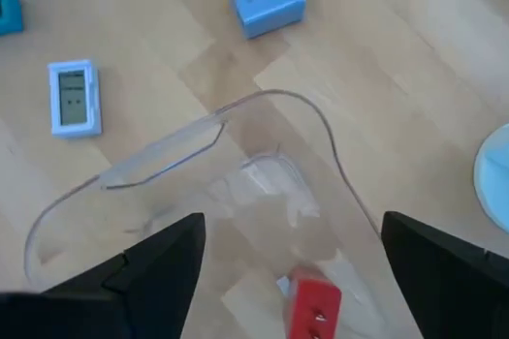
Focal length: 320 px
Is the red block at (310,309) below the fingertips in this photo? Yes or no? Yes.
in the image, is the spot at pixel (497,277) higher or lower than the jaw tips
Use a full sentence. In the image, the spot at pixel (497,277) appears lower than the jaw tips.
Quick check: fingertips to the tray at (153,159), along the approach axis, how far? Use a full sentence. The fingertips would draw even with the tray at (153,159) after a forward move of 15.9 centimetres.
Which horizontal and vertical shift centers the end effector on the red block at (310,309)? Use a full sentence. The lateral and vertical move bringing the gripper in line with the red block at (310,309) is 1.6 centimetres to the right and 9.3 centimetres down.
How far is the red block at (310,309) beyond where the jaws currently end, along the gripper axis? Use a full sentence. In the pointing direction, the distance still to close between the jaws and the red block at (310,309) is 5.8 centimetres.
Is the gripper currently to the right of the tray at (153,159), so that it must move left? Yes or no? Yes.
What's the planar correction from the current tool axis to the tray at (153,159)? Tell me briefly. Move 10.8 centimetres to the left and 2.8 centimetres down.
